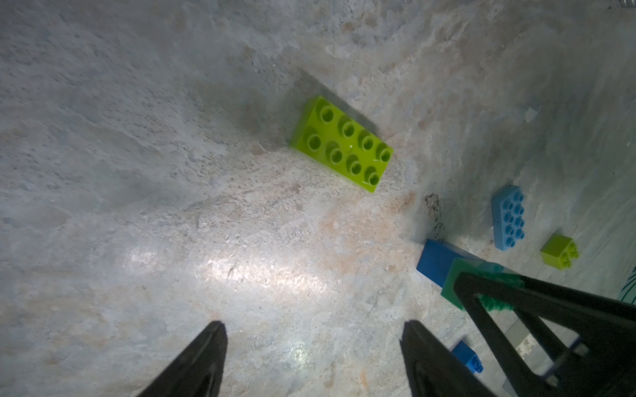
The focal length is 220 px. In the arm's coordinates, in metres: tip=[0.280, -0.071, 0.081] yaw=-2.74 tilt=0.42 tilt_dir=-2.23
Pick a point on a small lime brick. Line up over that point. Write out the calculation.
Small lime brick: at (559, 250)
Where the gripper would land: (277, 248)
Offset right in the picture ≈ 0.369 m
Offset up in the picture ≈ -0.060 m
Picture right, in the arm's axes = (cos(yaw), sin(yaw)) = (cos(-2.74), sin(-2.74)) = (-0.920, -0.391)
Picture up, in the arm's axes = (-sin(yaw), cos(yaw)) = (0.391, -0.920)
Move = offset right × picture right + offset up × picture up = 0.369 × (-0.920, -0.391) + (-0.060) × (0.391, -0.920) = (-0.363, -0.089) m
Target = tip + move = (0.280, -0.071) + (-0.363, -0.089) = (-0.083, -0.160) m
Length of the move = √((-0.363)² + (-0.089)²) = 0.374 m
Lined up before moving (within 0.02 m)? 0.374 ≥ 0.02, so no
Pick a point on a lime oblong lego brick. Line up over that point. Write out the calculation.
Lime oblong lego brick: at (330, 137)
Where the gripper would land: (277, 248)
Offset right in the picture ≈ 0.031 m
Offset up in the picture ≈ 0.074 m
Picture right, in the arm's axes = (cos(yaw), sin(yaw)) = (cos(-2.74), sin(-2.74)) = (-0.920, -0.391)
Picture up, in the arm's axes = (-sin(yaw), cos(yaw)) = (0.391, -0.920)
Move = offset right × picture right + offset up × picture up = 0.031 × (-0.920, -0.391) + 0.074 × (0.391, -0.920) = (0.000, -0.080) m
Target = tip + move = (0.280, -0.071) + (0.000, -0.080) = (0.280, -0.151) m
Length of the move = √(0.000² + (-0.080)²) = 0.080 m
Lined up before moving (within 0.02 m)? 0.080 ≥ 0.02, so no
